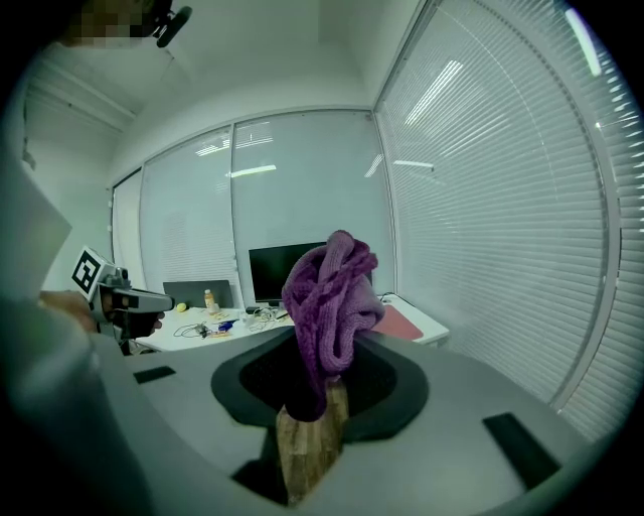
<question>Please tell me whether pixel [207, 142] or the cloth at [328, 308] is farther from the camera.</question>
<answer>Pixel [207, 142] is the farther one.</answer>
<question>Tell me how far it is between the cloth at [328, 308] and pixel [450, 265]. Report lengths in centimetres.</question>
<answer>Roughly 83.5 centimetres.</answer>
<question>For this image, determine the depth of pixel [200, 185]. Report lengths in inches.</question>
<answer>Around 41.6 inches.</answer>
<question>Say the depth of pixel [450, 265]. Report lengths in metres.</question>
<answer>Its depth is about 0.633 metres.</answer>
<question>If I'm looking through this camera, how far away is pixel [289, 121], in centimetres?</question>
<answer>Looks like 104.9 centimetres.</answer>
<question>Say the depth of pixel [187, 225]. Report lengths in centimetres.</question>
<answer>I'd say 107.3 centimetres.</answer>
